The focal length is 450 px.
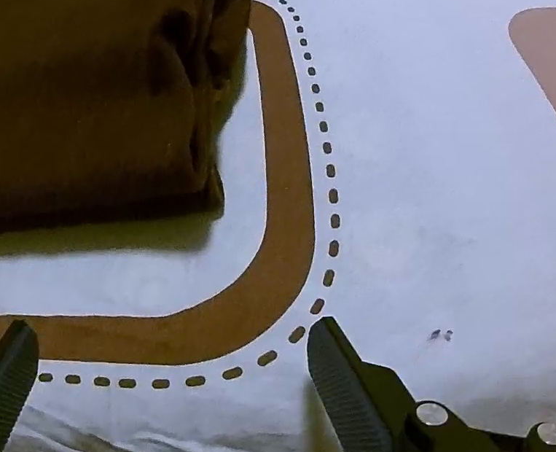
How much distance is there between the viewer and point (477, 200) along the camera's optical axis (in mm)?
162

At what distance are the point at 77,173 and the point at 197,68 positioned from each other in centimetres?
6.6

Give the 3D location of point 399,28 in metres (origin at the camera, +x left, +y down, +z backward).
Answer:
(-0.070, -0.102, -0.218)

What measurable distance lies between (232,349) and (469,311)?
0.081 metres

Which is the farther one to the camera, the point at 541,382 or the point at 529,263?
the point at 529,263

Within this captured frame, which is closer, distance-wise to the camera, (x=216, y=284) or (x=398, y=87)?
(x=216, y=284)

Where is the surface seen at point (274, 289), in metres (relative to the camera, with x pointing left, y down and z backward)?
(0.001, 0.022, -0.155)

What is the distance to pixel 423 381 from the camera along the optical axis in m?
0.132

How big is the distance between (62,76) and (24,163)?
0.144 feet

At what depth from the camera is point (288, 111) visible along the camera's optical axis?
19.8cm

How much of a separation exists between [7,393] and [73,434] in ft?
0.228

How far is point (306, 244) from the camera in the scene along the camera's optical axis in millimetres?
163

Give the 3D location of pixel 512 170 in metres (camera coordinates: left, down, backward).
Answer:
(-0.098, -0.021, -0.166)

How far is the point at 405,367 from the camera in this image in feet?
0.444

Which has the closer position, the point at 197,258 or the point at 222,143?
the point at 197,258

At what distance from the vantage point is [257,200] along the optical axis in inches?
6.89

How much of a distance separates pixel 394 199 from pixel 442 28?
11.6 centimetres

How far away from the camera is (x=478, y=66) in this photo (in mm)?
198

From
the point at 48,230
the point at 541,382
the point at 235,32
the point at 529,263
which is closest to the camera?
the point at 541,382

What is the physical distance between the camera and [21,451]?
14.0cm

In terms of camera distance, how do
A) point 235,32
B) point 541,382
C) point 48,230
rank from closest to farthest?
point 541,382 → point 48,230 → point 235,32

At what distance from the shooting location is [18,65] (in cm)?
17.8
